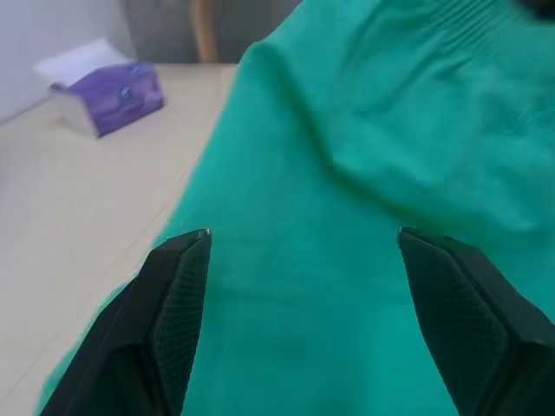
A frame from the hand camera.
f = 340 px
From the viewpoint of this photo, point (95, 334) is 6.1 centimetres away.
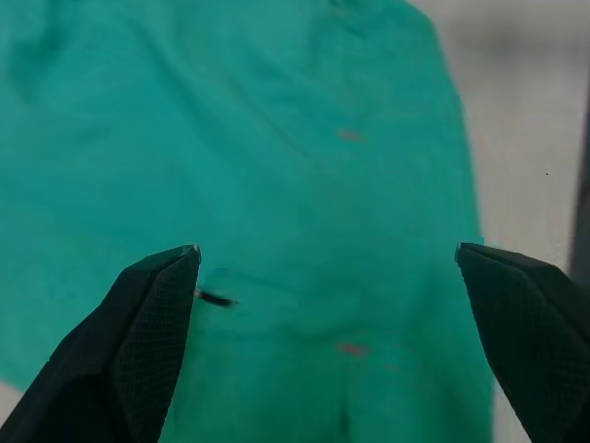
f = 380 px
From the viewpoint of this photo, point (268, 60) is 21.1 centimetres away.
